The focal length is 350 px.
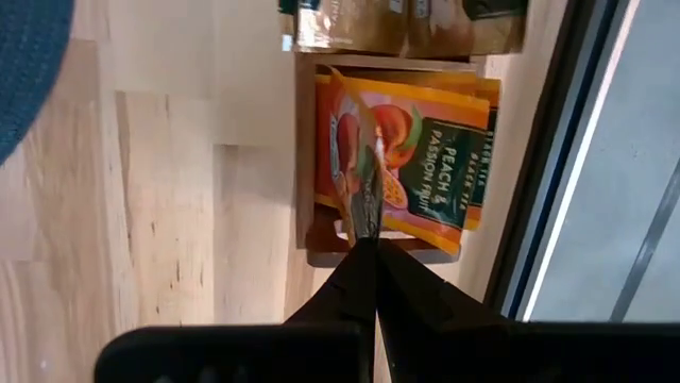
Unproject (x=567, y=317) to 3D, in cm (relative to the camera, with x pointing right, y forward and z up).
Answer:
(17.3, 26.6, -9.8)

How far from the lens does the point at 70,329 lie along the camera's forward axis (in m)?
0.204

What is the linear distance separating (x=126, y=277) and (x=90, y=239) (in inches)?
1.13

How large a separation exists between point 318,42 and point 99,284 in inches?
7.38

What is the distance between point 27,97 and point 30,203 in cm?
5.5

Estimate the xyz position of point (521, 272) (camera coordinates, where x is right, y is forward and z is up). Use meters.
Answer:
(0.116, 0.226, -0.053)

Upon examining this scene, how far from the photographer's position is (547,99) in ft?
0.653

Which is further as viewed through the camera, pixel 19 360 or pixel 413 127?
pixel 19 360

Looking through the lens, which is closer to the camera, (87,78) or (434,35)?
(434,35)

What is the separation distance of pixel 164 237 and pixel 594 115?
0.255 m

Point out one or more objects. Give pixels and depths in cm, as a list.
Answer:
- orange sachet (426, 160): 12.8 cm

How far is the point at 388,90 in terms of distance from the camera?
0.129 metres

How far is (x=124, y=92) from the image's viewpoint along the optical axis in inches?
6.55

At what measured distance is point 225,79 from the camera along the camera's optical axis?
0.172 meters

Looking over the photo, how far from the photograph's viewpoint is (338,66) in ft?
0.446

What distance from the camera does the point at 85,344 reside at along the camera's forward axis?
0.686 ft

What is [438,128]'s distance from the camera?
125mm
